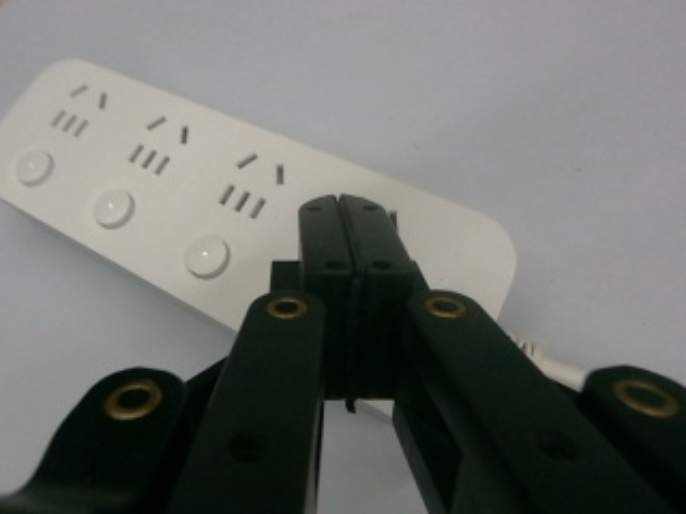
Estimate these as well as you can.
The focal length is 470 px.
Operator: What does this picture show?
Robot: It shows a white power strip on a pale, plain surface, partly hidden behind my closed black gripper.
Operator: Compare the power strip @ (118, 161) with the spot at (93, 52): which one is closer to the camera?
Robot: power strip @ (118, 161)
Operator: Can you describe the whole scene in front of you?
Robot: A white power strip with rows of slotted outlets and round buttons lies at an angle on a plain, pale surface. My black gripper, with brass-coloured rings at its joints, is closed and covers part of the strip. A white cable leads off from the strip's right end.
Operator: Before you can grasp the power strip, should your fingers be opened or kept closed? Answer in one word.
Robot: Opened
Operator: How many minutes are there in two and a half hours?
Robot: There are 150 minutes in two and a half hours.
